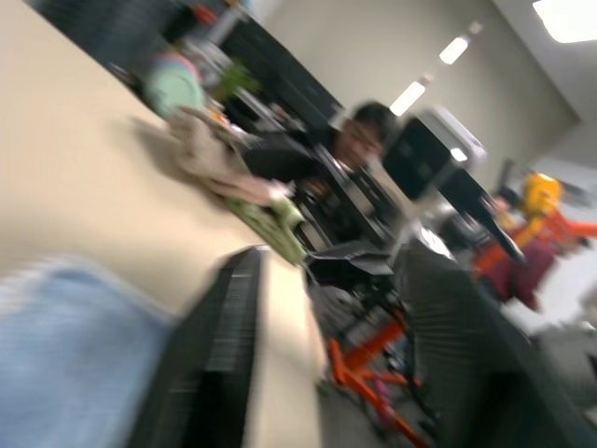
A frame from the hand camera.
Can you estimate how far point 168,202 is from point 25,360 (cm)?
26.9
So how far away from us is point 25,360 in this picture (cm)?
16.8
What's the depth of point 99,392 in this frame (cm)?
18.4
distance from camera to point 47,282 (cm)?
21.6
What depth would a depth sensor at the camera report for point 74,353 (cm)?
18.9
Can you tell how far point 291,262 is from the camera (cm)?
58.0
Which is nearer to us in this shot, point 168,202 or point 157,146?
point 168,202
